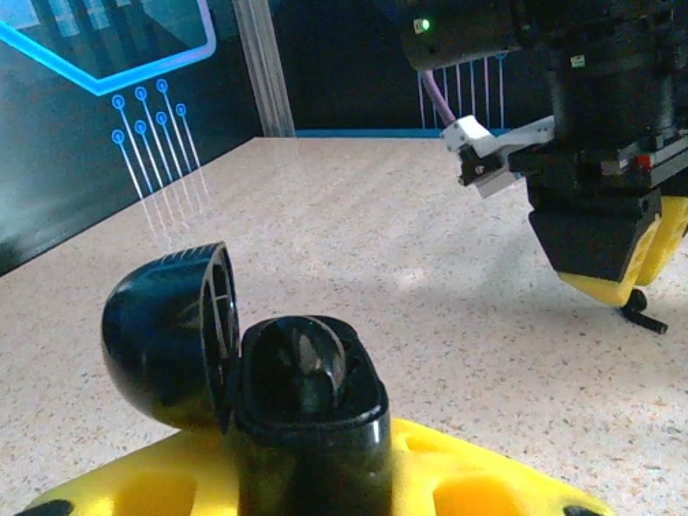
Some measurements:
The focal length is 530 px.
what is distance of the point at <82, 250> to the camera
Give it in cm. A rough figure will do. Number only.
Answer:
57
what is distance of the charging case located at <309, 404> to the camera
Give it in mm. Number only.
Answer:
63
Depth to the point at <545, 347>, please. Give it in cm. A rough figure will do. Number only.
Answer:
32
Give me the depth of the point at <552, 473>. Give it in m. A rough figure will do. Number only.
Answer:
0.25
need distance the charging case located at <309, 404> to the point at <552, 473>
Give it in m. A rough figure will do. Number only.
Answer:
0.23
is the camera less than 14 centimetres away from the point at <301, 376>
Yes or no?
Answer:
yes
